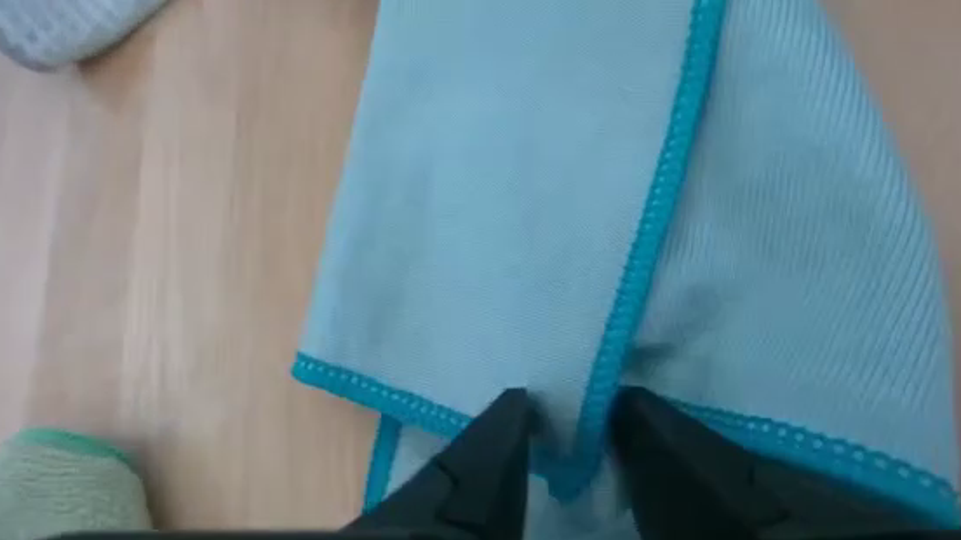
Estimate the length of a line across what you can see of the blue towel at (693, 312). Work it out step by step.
Actual size ≈ 13.0 cm
Endpoints: (310, 312), (944, 312)
Apparent size = 944 − 310 = 634 px
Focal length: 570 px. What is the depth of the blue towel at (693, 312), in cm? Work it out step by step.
Distance from the camera = focal length × actual size / apparent size = 570 × 13.0 / 634 = 11.7 cm
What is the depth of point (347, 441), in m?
0.13
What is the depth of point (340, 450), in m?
0.13
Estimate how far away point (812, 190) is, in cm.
9.7
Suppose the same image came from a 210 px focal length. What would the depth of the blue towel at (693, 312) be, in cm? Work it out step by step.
Distance from the camera = focal length × actual size / apparent size = 210 × 13.0 / 634 = 4.3 cm
